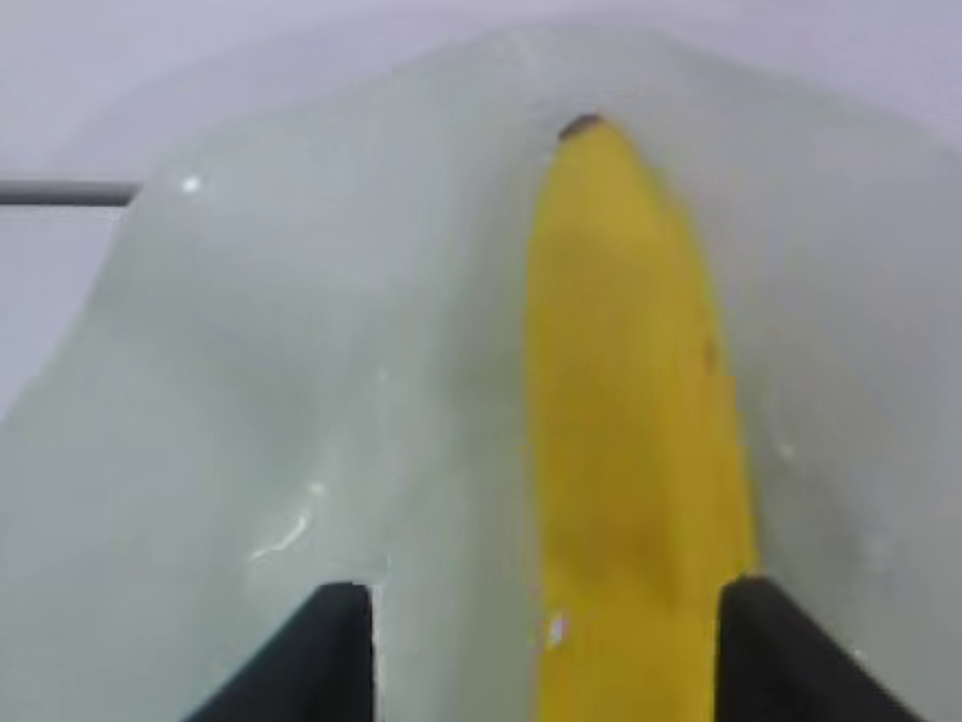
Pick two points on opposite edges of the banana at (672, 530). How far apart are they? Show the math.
Physical span ≈ 4.0 cm
Endpoints: (539, 524), (754, 534)
Span in the image = √((754 − 539)² + (534 − 524)²) = 215 px
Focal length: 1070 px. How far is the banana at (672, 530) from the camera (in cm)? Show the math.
Distance from the camera = focal length × physical span ÷ span in the image = 1070 × 4.0 ÷ 215 = 19.9 cm
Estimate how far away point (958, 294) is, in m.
0.240
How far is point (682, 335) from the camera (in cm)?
19.4
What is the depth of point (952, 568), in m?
0.231
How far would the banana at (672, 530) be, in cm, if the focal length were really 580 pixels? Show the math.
Distance from the camera = focal length × physical span ÷ span in the image = 580 × 4.0 ÷ 215 = 10.8 cm
